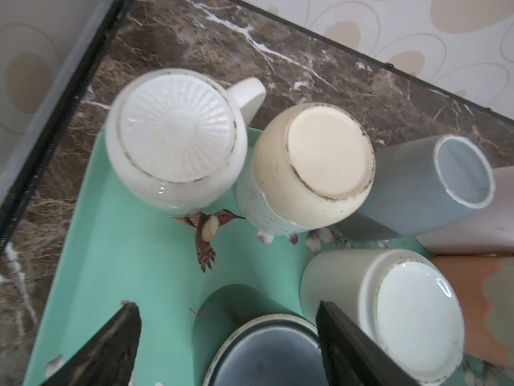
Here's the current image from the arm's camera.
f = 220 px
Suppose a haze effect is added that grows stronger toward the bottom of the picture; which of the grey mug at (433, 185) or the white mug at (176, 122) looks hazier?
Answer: the grey mug
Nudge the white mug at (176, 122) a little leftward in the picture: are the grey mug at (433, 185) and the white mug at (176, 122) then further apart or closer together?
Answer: further apart
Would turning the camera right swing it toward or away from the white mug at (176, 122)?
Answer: away from
